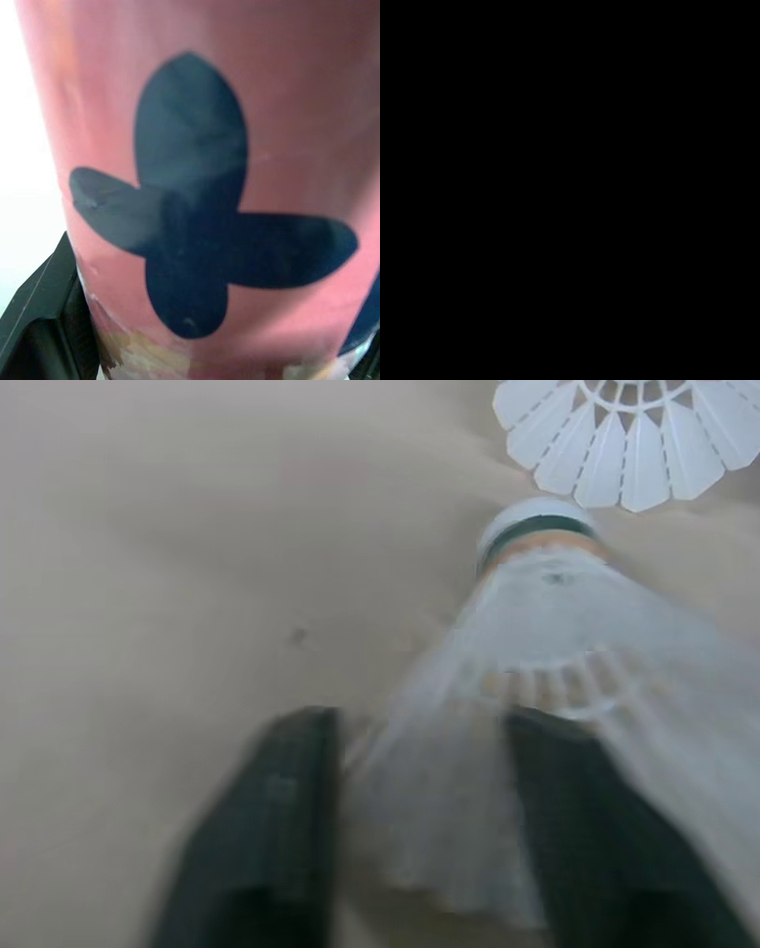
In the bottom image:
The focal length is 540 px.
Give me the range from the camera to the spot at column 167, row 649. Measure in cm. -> 11.3cm
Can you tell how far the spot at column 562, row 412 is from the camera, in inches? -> 5.8in
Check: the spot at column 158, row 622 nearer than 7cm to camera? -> nope
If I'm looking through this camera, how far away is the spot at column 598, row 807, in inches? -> 2.7in
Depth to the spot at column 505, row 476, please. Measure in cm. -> 14.6cm
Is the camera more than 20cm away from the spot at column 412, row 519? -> nope
